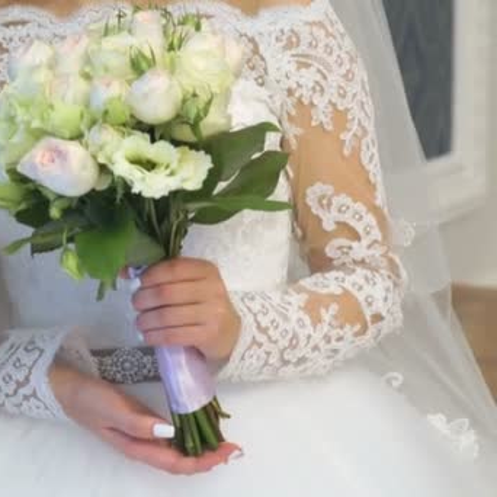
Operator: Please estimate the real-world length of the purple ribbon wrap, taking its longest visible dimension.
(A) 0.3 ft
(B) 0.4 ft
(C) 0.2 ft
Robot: B
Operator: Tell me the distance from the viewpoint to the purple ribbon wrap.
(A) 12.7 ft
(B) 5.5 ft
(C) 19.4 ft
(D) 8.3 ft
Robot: B
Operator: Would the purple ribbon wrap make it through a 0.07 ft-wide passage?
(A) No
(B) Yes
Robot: A
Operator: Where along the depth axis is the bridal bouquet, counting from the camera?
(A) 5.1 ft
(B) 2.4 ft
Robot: A
